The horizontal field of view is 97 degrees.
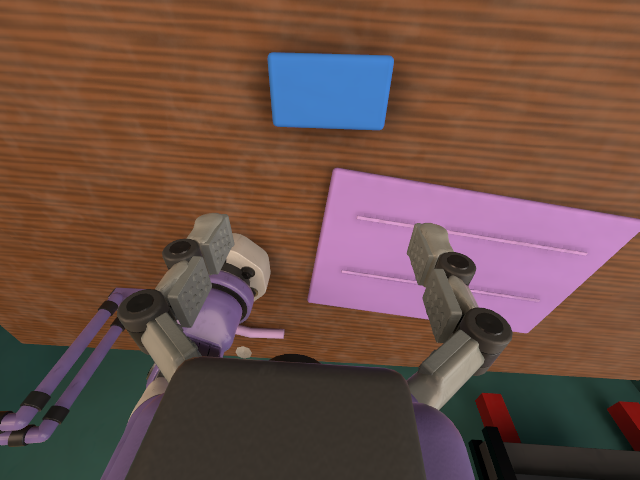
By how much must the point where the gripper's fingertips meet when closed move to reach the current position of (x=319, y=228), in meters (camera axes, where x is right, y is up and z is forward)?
(-0.001, 0.016, 0.344)

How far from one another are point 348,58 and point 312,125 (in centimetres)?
7.8

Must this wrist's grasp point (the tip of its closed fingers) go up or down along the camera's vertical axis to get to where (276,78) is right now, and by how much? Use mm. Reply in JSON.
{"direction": "up", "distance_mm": 172}

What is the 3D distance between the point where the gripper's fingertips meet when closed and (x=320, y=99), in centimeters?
24.3

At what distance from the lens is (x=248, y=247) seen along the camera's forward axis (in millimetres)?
483

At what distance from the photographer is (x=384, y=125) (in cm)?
36.5

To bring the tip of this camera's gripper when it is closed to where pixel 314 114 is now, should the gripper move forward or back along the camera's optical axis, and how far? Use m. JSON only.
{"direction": "forward", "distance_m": 0.198}

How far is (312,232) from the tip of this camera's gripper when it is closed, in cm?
35.1

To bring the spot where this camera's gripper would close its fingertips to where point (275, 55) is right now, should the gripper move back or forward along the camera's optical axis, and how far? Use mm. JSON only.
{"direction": "forward", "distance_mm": 165}

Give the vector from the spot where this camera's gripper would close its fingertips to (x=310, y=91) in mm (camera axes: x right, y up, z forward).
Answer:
(-11, 161, 183)

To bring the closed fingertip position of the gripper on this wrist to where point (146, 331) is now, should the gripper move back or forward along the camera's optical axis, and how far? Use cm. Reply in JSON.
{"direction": "back", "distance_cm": 4.7}

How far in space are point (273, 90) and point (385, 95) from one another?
124 mm

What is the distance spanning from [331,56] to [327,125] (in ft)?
0.227

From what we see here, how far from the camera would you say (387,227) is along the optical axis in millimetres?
451

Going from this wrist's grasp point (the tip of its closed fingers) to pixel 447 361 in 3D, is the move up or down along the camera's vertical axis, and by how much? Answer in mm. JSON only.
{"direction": "down", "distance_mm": 35}

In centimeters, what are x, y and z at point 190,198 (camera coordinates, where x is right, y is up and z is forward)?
(-20.7, 6.6, 45.1)

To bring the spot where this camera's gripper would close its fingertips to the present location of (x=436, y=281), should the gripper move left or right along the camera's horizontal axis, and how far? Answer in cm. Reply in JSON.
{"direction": "right", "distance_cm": 4.0}

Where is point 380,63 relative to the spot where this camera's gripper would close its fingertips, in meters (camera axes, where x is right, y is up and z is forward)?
(0.063, 0.180, 0.163)

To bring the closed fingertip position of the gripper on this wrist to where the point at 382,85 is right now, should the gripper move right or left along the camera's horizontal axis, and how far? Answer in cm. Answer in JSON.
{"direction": "right", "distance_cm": 6.8}

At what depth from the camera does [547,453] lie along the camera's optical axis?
42.25 inches
